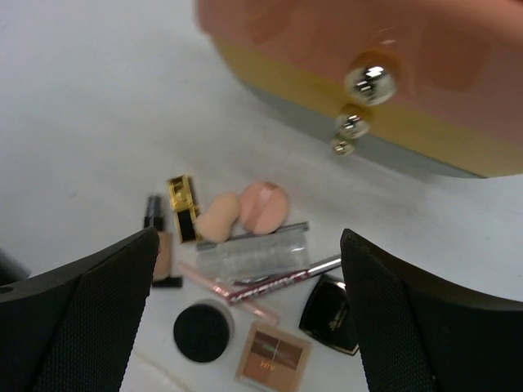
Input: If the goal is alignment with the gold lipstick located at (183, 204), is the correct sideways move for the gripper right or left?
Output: left
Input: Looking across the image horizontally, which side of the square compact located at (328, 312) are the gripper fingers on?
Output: left
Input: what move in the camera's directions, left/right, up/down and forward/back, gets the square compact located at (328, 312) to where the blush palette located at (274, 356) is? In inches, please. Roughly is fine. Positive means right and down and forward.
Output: -2, 2, 1
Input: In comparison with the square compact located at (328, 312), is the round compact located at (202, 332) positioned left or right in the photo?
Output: left
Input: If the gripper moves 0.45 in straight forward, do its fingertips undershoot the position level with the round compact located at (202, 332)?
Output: Yep.
